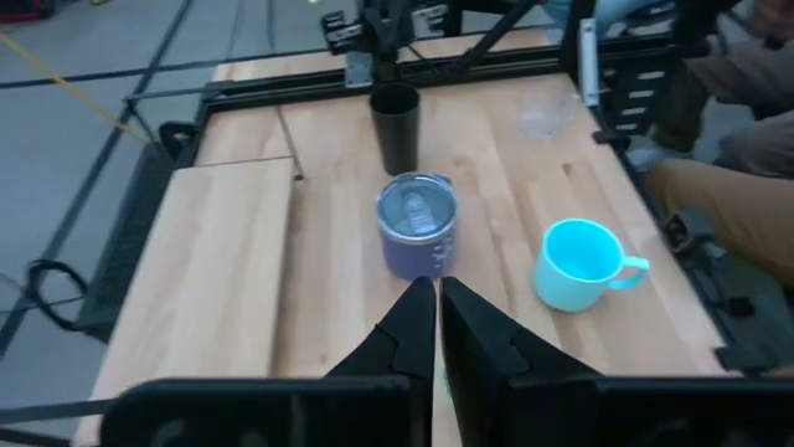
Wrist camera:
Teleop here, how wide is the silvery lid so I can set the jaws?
95 millimetres.
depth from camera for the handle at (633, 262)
447 millimetres.
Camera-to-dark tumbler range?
596 millimetres.
